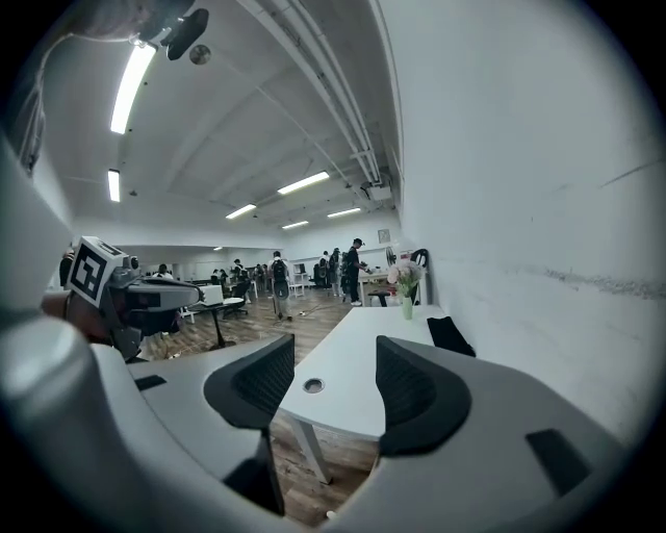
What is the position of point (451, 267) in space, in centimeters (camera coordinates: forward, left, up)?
(63.6, -55.3, -2.6)

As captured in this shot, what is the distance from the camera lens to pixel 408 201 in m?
1.936

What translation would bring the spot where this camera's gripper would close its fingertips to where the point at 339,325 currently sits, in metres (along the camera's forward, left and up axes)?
(0.762, -0.049, -0.314)

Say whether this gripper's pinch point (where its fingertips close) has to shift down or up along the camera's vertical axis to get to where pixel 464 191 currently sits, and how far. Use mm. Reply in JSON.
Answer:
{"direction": "up", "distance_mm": 275}

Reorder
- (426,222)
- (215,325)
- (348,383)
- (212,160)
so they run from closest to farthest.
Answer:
1. (348,383)
2. (426,222)
3. (215,325)
4. (212,160)

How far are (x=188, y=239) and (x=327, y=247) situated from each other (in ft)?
15.376

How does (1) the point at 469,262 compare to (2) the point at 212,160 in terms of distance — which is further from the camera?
(2) the point at 212,160

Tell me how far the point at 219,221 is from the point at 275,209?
2.134 metres

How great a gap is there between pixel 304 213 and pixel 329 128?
345.7 cm

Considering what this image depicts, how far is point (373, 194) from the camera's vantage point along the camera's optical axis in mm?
4020

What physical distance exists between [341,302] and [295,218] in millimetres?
3530

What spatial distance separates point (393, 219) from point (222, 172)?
5378 mm

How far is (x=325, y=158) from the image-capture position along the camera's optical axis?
3332 millimetres

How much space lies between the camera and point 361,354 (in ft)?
1.813

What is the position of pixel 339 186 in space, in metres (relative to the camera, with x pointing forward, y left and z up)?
(4.639, -0.225, 2.319)

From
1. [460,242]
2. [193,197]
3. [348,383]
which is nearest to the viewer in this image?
[348,383]

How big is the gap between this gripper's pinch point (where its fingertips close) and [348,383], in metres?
0.434

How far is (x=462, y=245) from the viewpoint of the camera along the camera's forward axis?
480mm

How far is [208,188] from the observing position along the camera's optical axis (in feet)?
12.015

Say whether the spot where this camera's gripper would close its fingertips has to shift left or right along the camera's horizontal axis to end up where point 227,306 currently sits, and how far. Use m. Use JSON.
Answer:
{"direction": "left", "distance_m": 1.475}

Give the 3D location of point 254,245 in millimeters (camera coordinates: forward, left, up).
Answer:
(5739, 3024, 629)

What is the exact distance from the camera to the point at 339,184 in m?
4.506

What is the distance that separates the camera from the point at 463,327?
0.483 meters

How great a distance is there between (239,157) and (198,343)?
3.880 m

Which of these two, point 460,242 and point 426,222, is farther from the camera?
point 426,222

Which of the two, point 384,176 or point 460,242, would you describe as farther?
point 384,176

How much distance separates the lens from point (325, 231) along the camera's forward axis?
5.593 m
